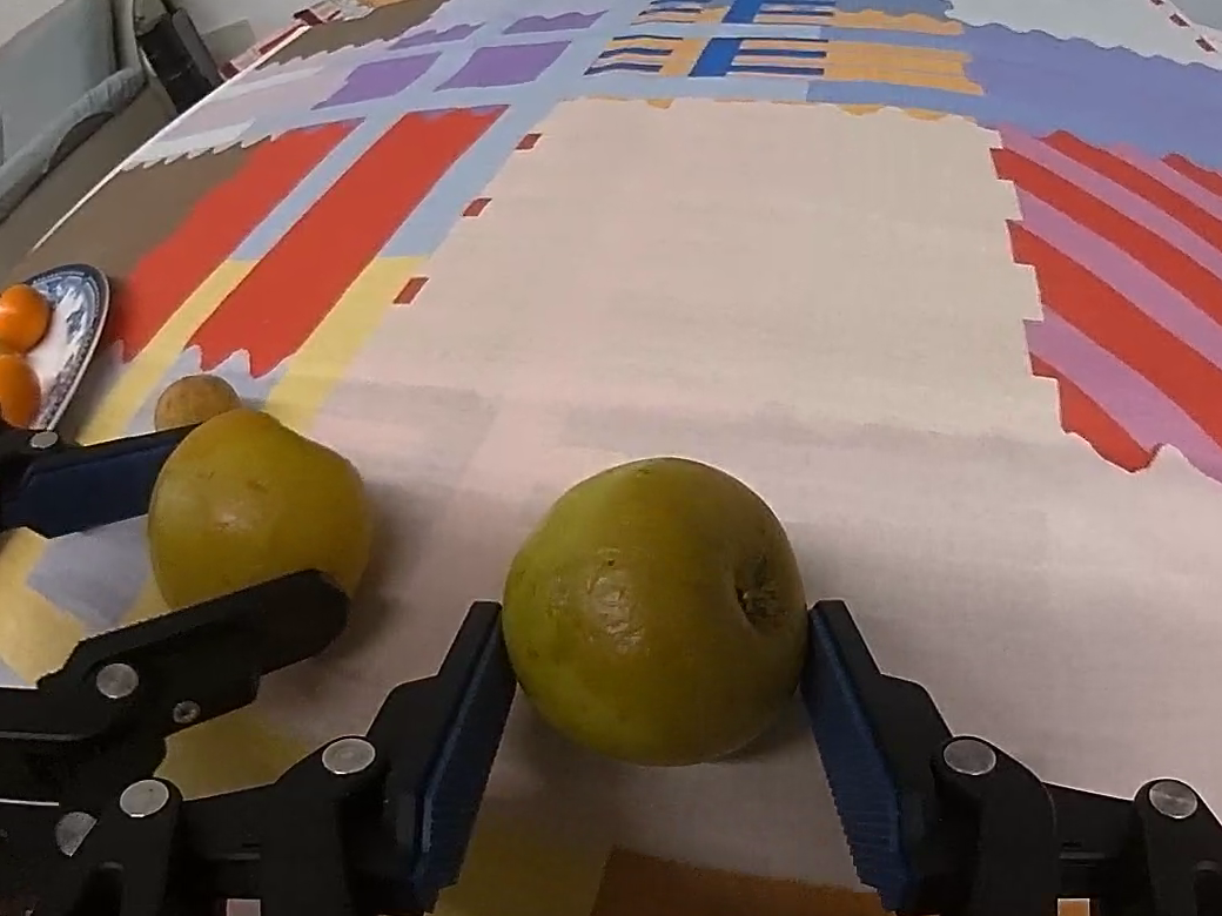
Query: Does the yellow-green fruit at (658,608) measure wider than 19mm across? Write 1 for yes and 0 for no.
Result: 1
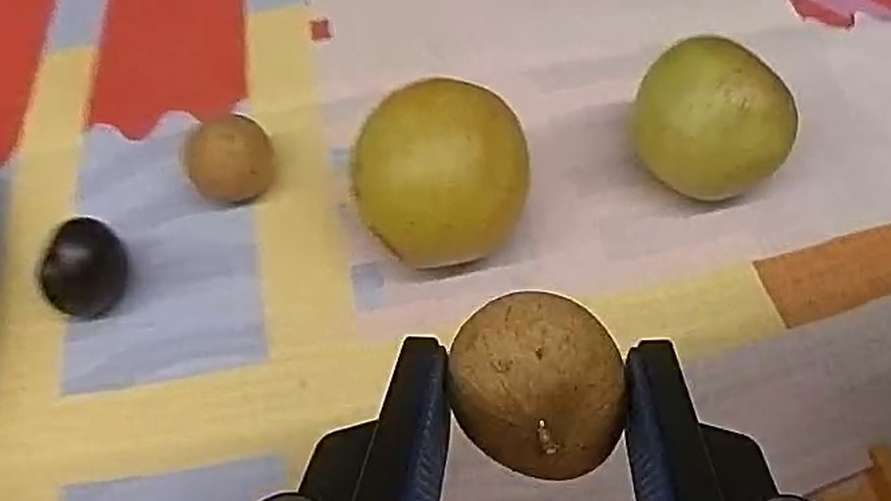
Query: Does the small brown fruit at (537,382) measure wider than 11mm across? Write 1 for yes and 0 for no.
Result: 1
